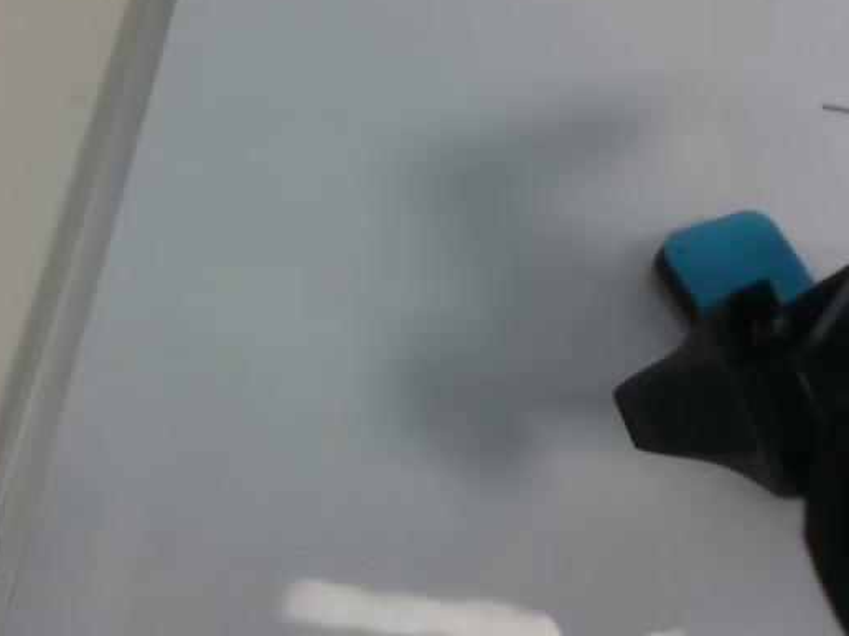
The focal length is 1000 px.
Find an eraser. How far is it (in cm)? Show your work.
Location: (732, 262)
Opposite edges: (664, 284), (791, 248)
Size in pixels = √((791 - 664)² + (284 - 248)²) = 132 px
True size ≈ 4.6 cm
Depth = focal length · true size / size in pixels = 1000 · 4.6 / 132 = 34.8 cm
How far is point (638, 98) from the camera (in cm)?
43.0
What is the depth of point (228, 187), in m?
0.400
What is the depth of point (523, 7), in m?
0.456
